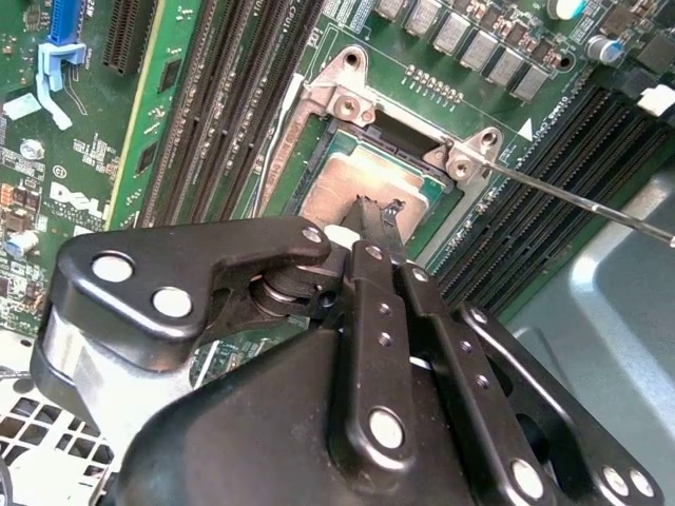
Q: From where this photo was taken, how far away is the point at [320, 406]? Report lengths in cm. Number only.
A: 6.6
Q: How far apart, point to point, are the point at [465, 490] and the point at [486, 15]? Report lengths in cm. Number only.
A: 12.9
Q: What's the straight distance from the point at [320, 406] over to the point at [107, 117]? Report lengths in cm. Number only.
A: 13.6
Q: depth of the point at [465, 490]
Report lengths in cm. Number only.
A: 6.7
